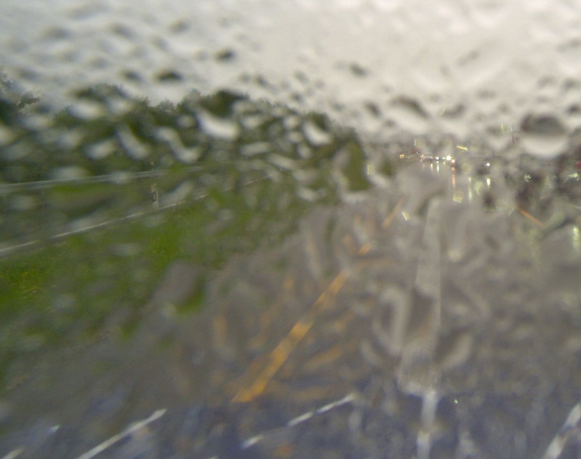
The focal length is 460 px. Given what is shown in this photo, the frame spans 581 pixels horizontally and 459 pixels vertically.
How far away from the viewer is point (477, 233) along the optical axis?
8809mm

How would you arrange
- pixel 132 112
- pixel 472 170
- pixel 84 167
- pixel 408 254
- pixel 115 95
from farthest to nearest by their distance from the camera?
pixel 115 95 > pixel 132 112 > pixel 472 170 > pixel 84 167 > pixel 408 254

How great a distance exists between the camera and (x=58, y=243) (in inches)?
457

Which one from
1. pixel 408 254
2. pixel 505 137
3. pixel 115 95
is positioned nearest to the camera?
pixel 408 254

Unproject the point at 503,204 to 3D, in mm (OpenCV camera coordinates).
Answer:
(6491, -630, 12909)

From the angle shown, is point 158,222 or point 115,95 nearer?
point 158,222

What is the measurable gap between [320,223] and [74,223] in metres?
7.07

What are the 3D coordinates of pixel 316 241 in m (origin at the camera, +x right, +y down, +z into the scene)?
(0.61, 0.25, 9.46)

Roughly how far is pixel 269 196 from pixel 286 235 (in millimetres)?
9770

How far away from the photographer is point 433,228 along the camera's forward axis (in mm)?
9845

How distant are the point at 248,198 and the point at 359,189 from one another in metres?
5.14

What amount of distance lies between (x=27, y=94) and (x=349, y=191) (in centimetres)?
1810

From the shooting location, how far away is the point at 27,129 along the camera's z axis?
2728 centimetres

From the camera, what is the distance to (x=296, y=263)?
7.74 m

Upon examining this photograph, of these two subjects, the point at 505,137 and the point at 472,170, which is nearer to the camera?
the point at 472,170

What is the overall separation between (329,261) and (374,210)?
20.6 feet

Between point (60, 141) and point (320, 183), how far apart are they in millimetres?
15376

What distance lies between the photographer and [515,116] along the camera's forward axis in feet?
143

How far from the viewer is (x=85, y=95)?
39.3 meters

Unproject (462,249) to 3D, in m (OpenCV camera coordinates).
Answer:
(2.93, 0.41, 7.46)

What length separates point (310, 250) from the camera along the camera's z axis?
341 inches

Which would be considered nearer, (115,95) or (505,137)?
(115,95)

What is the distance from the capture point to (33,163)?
2841 centimetres
